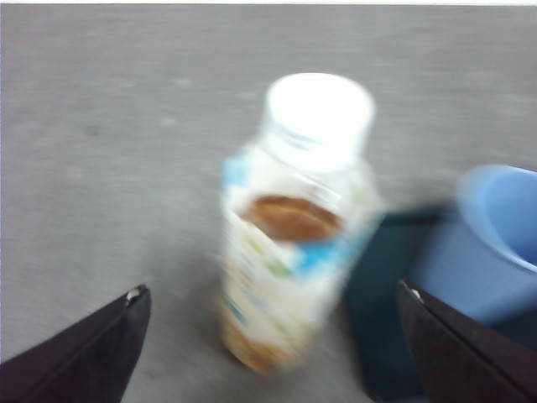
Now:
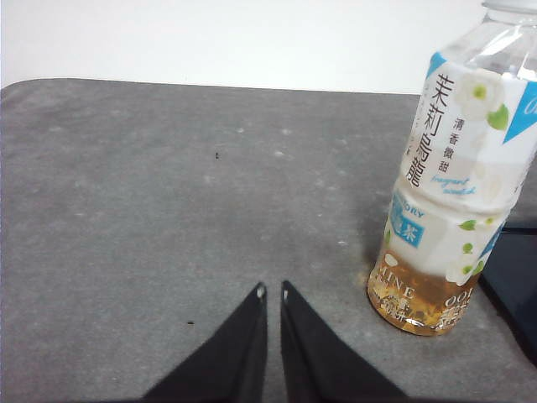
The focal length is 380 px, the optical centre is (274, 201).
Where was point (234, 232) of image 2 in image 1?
[100, 250]
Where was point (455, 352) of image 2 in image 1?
[296, 385]
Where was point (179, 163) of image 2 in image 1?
[46, 148]
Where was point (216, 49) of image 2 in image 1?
out of view
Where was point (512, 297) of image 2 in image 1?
[366, 314]
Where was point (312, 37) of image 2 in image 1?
out of view
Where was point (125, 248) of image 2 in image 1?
out of view
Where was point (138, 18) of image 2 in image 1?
out of view
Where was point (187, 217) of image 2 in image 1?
[49, 234]
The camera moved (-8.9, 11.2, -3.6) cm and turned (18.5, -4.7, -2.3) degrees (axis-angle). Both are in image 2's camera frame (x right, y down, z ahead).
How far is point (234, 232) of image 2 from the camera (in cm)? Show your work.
In image 1: (100, 250)
Lens distortion: small
Corrected for the turn = (100, 250) rotated by (-18.5, 4.7, 2.3) degrees = (118, 374)
Disparity in y = 374 − 232 = 142 px
Pixels from centre = 374 − 201 = 173 px
Depth = (focal length × move down − pixels from centre × move ahead) ÷ disparity = (380 × 11.2 − 173 × (-3.6)) ÷ 142 = (4256 − (-622.8)) ÷ 142 = 4878.8 ÷ 142 = 34.4 cm
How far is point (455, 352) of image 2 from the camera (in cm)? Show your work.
In image 1: (296, 385)
Lens distortion: small
Corrected for the turn = (296, 385) rotated by (-18.5, 4.7, 2.3) degrees = (325, 577)
Disparity in y = 577 − 352 = 225 px
Pixels from centre = 577 − 201 = 376 px
Depth = (focal length × move down − pixels from centre × move ahead) ÷ disparity = (380 × 11.2 − 376 × (-3.6)) ÷ 225 = (4256 − (-1353.6)) ÷ 225 = 5609.6 ÷ 225 = 24.9 cm
